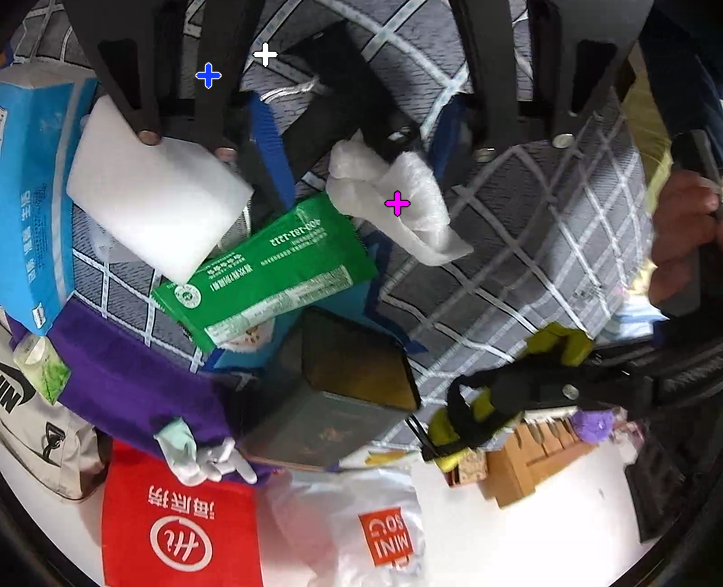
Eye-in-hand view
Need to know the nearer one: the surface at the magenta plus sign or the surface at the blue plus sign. That's the surface at the blue plus sign.
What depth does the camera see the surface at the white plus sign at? It's 3.3 inches away.
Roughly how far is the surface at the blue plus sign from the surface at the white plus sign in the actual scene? approx 2.5 inches
